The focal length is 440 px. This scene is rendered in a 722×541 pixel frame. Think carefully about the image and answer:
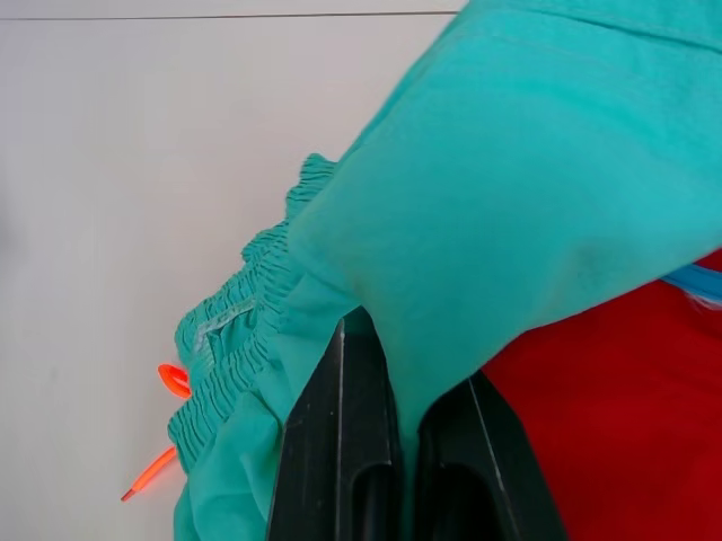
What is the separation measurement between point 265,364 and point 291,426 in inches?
2.72

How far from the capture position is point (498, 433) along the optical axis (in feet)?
0.202

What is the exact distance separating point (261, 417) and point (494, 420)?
73 millimetres

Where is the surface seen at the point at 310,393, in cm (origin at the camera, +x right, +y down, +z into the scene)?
(-0.8, 1.9, 6.5)

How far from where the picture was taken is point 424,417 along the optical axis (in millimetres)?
63

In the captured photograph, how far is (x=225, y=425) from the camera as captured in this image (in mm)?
121

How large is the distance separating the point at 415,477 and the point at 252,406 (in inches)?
2.73

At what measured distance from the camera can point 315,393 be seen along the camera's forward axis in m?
0.065

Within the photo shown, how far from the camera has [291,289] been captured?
0.427ft

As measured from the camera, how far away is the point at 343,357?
0.068 meters

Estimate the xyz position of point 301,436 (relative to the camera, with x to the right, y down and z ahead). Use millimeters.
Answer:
(-8, 23, 60)

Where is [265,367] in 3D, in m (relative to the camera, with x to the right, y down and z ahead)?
(-0.028, 0.029, 0.128)

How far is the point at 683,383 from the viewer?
0.125 metres

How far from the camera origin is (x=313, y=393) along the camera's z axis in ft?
0.214

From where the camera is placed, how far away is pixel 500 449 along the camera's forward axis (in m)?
0.060

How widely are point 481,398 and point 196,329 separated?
14.2 centimetres
